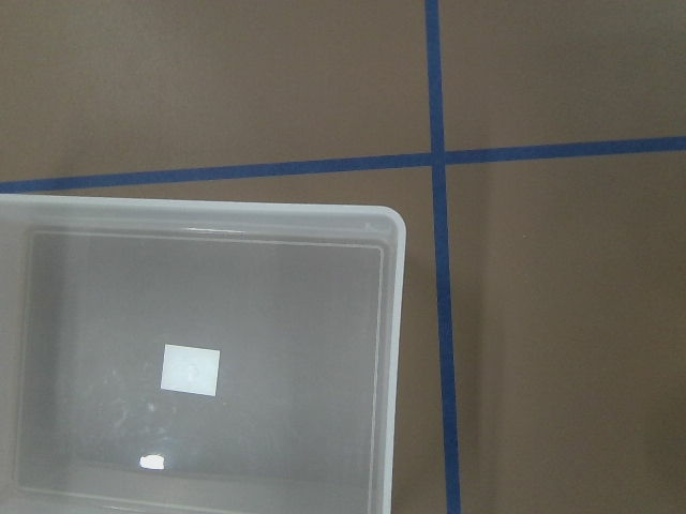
(1) If you stretched a string from the surface at 550,85 straight to the translucent frosted-white rectangular plastic bin at 394,320, how long would it be?
Solution: About 22.3 centimetres apart.
(2) Judging from the image, how far is the surface at 94,494 from the surface at 573,164?
Solution: approx 44.8 centimetres
(3) Which sits further from the lens, the translucent frosted-white rectangular plastic bin at 394,320 or the surface at 297,343?
Solution: The surface at 297,343.
(4) How far off is the surface at 573,164 from whoever took this picture?
Solution: It's about 36.2 centimetres away.
(5) Measure the surface at 297,343 to the surface at 48,465, straight line.
Solution: Close to 22.9 centimetres.
(6) How far off is the surface at 282,352 from whoever took this picture?
Solution: 38.3 centimetres.
(7) What's the length of the vector from the surface at 282,352 to the surface at 367,71?
Solution: roughly 22.6 centimetres
(8) What's the z-distance of the surface at 367,71 from the camera?
Solution: Somewhere near 38.3 centimetres.
